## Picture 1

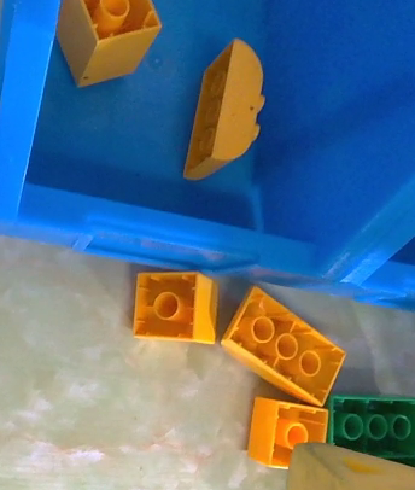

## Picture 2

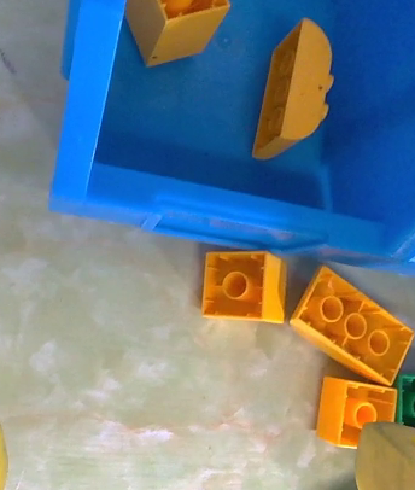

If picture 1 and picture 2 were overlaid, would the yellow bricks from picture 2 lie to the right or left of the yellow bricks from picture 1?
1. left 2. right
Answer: 2.
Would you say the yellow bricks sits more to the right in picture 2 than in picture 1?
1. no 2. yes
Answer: 2.
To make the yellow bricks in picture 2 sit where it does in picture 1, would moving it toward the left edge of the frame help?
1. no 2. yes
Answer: 2.
